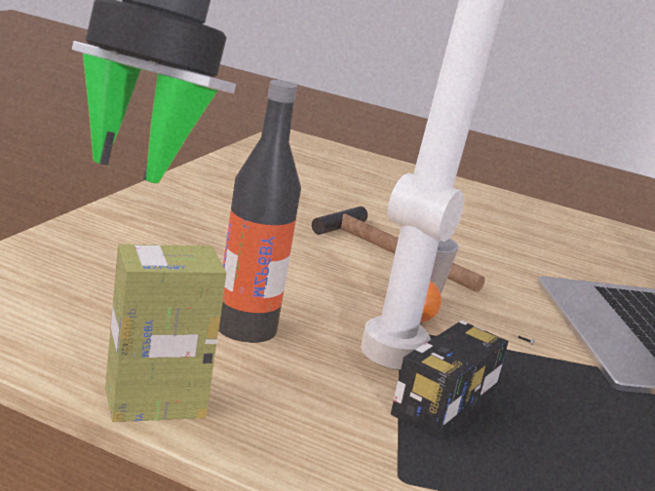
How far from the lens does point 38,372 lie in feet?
3.12

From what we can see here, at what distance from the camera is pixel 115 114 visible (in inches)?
23.22

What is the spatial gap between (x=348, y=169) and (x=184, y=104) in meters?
1.22

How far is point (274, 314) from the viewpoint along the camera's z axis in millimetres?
1087

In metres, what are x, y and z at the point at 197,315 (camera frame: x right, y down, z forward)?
(-0.123, 0.066, 0.874)

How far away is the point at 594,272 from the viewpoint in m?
1.49

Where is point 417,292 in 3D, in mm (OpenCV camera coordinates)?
(103, 54, 1062)

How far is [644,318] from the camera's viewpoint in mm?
1319

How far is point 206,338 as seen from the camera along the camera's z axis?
88.8 centimetres

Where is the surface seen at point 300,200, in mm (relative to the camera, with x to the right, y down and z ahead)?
(-45, -76, 1563)

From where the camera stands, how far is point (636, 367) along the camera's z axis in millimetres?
1172

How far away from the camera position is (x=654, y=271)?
5.041 ft

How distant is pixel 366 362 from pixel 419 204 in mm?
204

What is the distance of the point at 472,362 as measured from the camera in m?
0.98

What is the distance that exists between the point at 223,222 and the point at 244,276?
1.223 ft

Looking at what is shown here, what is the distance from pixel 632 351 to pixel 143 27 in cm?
88.7

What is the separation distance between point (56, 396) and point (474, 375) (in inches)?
16.93

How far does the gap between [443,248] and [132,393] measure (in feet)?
1.75
